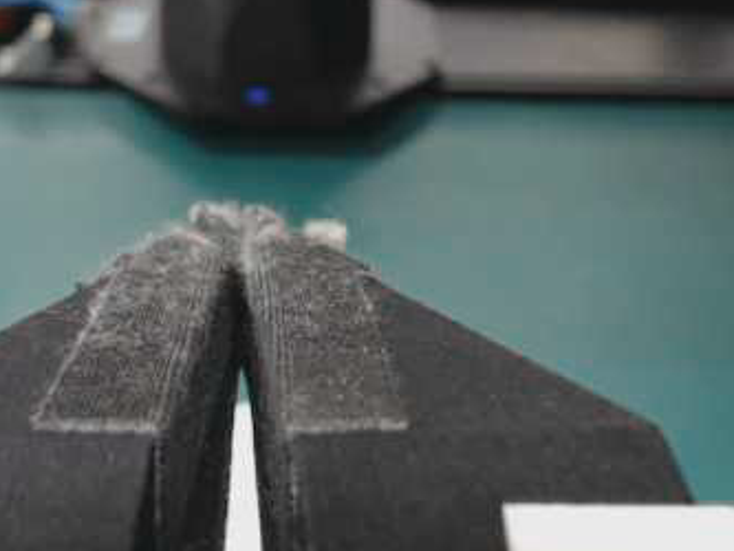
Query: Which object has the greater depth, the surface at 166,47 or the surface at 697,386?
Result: The surface at 166,47
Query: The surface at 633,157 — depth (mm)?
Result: 793 mm
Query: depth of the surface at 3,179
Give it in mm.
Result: 729 mm
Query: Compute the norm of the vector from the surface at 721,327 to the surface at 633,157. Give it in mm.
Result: 157 mm
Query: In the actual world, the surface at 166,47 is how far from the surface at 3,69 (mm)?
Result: 101 mm
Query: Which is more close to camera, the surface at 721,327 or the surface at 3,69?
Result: The surface at 721,327
